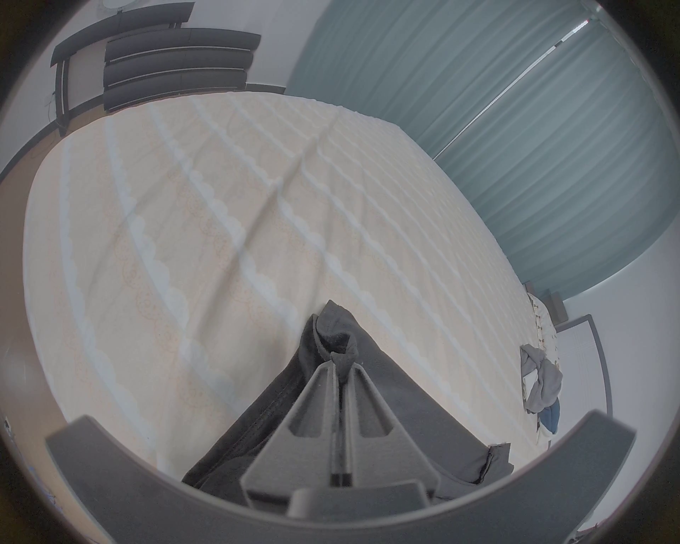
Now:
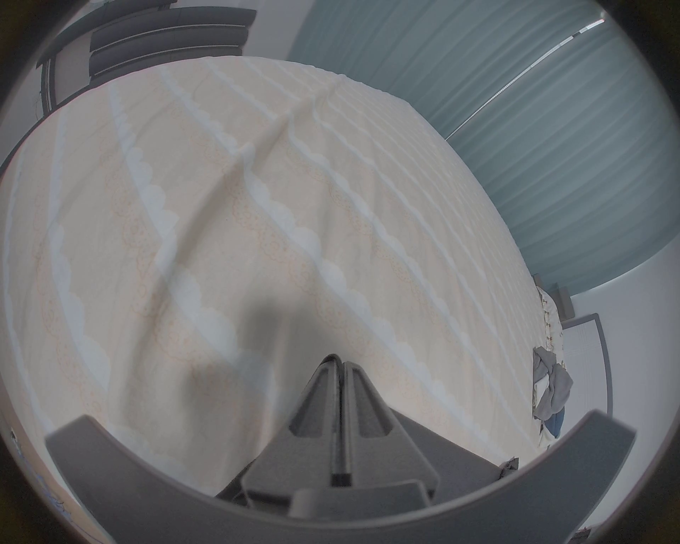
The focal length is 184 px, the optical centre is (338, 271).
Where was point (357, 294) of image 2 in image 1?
[349, 275]
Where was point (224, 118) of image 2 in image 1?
[255, 154]
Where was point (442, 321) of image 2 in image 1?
[414, 301]
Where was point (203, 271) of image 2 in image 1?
[257, 253]
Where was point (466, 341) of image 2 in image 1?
[438, 320]
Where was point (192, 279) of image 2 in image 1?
[250, 257]
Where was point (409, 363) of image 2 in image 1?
[387, 324]
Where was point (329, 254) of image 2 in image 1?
[331, 249]
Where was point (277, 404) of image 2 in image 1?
[299, 334]
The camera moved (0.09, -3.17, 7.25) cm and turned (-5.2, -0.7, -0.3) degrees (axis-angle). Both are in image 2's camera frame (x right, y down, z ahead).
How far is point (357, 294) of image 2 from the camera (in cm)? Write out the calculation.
In image 1: (349, 275)
Lens distortion: small
Without the rotation = (349, 275) rotated by (5.2, 0.7, 0.3) degrees = (351, 258)
Shift in y = 258 - 294 = -36 px
Pixels from centre = 258 - 271 = -13 px
Depth = (focal length × move down - pixels from centre × move ahead) / shift = (184 × (-3.17) - (-13) × 7.25) / (-36) = (-583.28 - (-94.25)) / (-36) = -489.03 / (-36) = 13.6 cm
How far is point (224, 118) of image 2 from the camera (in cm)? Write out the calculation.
In image 1: (255, 154)
Lens distortion: too large to triangulate
Depth ≈ 13.2 cm
